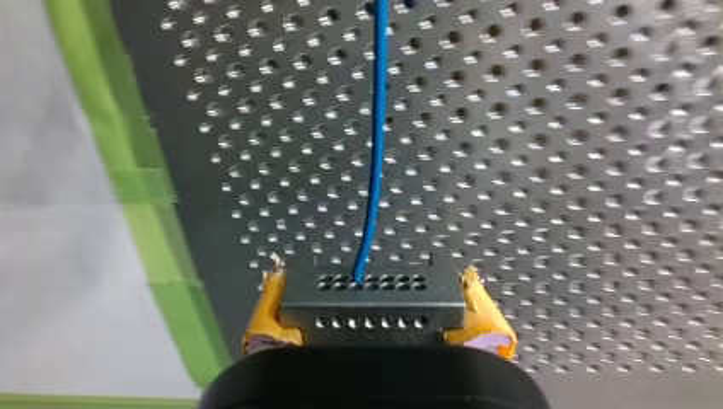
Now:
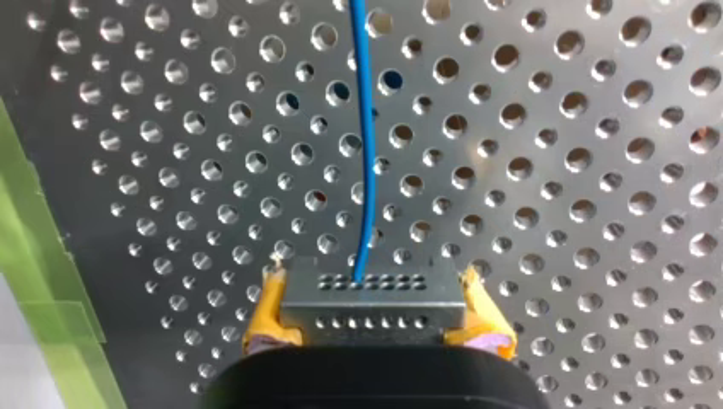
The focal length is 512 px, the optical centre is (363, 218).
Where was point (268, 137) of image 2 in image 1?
[317, 42]
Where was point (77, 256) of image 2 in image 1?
[160, 131]
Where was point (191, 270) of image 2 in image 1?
[250, 145]
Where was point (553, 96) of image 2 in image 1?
[526, 20]
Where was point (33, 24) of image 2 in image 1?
out of view
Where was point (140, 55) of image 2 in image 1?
out of view
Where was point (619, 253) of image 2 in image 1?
[564, 138]
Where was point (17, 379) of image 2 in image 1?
[97, 234]
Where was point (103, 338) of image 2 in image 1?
[174, 199]
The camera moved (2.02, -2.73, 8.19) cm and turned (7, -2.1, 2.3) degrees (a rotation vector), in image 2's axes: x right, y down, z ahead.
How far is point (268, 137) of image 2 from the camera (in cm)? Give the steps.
Match in image 1: (317, 42)
Lens distortion: small
Corrected for the turn = (317, 42) rotated by (-7, 2.1, -2.3) degrees = (332, 111)
Parallax in x = 332 - 268 = 64 px
Pixels from centre = 332 - 363 = -31 px
Depth = (focal length * move right - pixels from centre * move ahead) / parallax = (512 * 2.02 - (-31) * 8.19) / 64 = (1034.24 - (-253.89)) / 64 = 1288.13 / 64 = 20.1 cm
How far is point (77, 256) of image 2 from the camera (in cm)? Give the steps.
Match in image 1: (160, 131)
Lens distortion: small
Corrected for the turn = (160, 131) rotated by (-7, 2.1, -2.3) degrees = (182, 203)
Parallax in x = 182 - 77 = 105 px
Pixels from centre = 182 - 363 = -181 px
Depth = (focal length * move right - pixels from centre * move ahead) / parallax = (512 * 2.02 - (-181) * 8.19) / 105 = (1034.24 - (-1482.39)) / 105 = 2516.63 / 105 = 24.0 cm
